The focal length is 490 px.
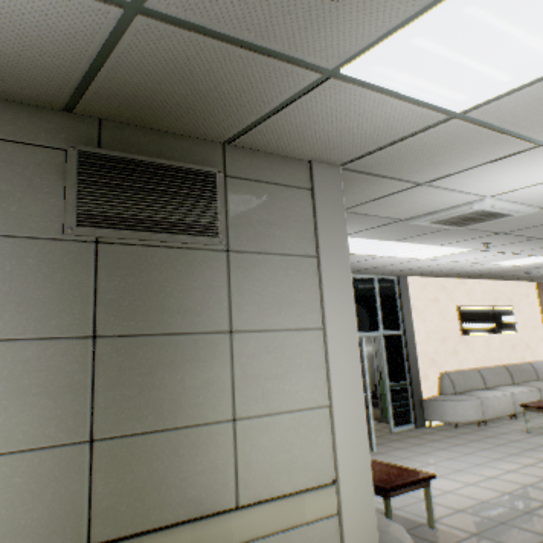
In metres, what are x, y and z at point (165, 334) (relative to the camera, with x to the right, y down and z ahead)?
(-0.59, 0.33, 2.69)

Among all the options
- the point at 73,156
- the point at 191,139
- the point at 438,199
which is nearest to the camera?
the point at 73,156

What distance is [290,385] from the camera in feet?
10.4

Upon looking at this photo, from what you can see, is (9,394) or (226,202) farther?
(226,202)

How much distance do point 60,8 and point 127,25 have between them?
0.26m

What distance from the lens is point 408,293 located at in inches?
464

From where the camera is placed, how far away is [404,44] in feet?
6.89

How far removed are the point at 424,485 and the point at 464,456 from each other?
3.42 metres

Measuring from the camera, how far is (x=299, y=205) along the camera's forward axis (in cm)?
341

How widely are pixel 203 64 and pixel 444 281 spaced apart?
38.2 ft

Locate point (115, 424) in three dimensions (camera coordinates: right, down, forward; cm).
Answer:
(-79, 75, 247)

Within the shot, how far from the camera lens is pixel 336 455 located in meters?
3.27

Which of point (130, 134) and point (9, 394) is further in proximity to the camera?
point (130, 134)

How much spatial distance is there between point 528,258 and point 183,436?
8925 mm

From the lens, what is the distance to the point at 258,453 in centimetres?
296

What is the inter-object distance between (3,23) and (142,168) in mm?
1091

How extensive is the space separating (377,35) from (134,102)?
48.8 inches

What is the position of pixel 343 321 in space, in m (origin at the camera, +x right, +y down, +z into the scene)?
(0.48, 0.32, 3.47)

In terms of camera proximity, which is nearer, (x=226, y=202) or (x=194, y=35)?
(x=194, y=35)

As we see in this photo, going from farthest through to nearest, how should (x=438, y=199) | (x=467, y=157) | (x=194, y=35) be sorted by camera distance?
(x=438, y=199), (x=467, y=157), (x=194, y=35)

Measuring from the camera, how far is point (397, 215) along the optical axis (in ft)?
17.9

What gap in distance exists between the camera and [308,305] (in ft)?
11.0

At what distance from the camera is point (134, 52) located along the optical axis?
1972 mm
